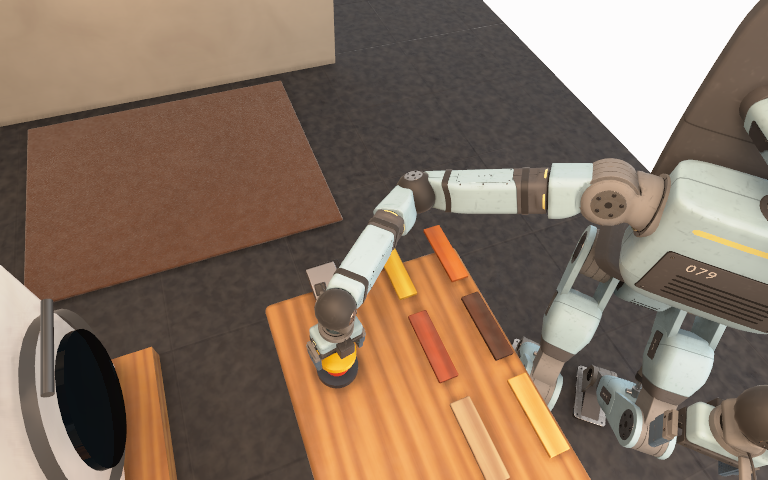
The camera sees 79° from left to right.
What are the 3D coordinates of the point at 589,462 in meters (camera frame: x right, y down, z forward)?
(0.788, 0.854, 1.798)

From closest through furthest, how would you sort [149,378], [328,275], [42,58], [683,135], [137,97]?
[683,135], [328,275], [149,378], [42,58], [137,97]

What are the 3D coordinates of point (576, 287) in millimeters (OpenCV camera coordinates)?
(925, 228, 2251)

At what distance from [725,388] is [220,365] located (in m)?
2.137

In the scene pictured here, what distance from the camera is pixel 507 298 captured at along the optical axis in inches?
86.42

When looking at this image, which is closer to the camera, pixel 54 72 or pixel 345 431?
pixel 345 431

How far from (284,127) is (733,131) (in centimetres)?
228.4

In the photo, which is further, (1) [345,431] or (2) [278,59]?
(2) [278,59]

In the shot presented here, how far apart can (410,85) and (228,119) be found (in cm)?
117.8

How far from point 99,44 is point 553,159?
2.605m

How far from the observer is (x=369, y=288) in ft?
3.036

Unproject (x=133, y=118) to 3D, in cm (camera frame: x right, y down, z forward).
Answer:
(-145.6, -70.6, 272.3)

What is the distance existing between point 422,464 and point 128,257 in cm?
179.1

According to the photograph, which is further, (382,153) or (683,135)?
(382,153)

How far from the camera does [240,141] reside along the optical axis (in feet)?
8.734

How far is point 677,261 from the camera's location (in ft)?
3.091

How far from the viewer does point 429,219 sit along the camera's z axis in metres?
2.442

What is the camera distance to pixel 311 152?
8.670 feet

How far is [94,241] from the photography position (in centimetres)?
222.2

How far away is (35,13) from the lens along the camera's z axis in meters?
2.304

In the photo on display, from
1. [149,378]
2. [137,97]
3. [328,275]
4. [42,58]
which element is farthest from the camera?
[137,97]

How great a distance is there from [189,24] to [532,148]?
2.090m

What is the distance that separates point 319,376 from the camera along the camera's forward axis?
3.451 feet
